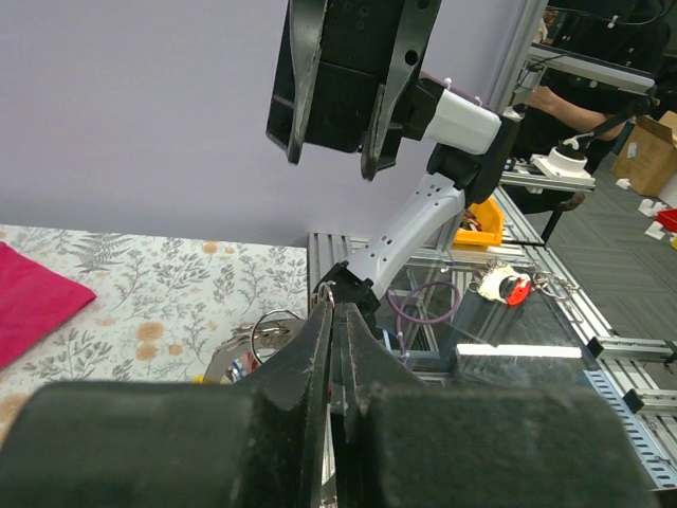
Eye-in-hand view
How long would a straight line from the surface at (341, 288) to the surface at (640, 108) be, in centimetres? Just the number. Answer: 123.3
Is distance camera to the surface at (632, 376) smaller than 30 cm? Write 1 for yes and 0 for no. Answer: 0
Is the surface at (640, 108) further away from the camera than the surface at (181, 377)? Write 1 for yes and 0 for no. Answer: 1
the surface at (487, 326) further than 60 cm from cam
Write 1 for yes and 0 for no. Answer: 1
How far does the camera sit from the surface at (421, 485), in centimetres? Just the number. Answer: 2.9
